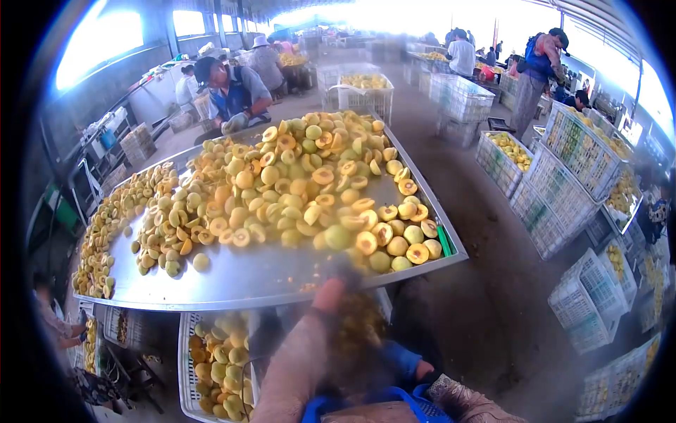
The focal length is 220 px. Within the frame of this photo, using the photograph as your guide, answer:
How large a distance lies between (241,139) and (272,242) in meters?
0.833

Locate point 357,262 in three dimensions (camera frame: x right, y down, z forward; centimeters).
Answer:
(0.3, 12.2, 56.1)

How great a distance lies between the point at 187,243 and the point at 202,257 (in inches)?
4.11

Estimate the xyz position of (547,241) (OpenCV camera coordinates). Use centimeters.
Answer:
(106.1, 14.3, 84.7)

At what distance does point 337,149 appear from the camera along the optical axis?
81.3 cm

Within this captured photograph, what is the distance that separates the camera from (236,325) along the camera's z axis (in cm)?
67.8

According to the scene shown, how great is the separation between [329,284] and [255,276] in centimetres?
29.4

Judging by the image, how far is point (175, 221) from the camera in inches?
24.23

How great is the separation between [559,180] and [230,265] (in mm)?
1494

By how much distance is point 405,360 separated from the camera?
0.388 meters

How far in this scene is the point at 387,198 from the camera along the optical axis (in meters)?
0.759

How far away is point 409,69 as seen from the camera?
11.039 feet

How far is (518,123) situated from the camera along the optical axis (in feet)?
4.282

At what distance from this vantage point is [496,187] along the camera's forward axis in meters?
1.306

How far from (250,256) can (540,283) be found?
133.3 centimetres

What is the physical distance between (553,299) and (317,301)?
1183mm

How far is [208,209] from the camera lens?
658 mm

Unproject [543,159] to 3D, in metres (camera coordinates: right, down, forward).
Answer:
(1.004, -0.300, 0.807)
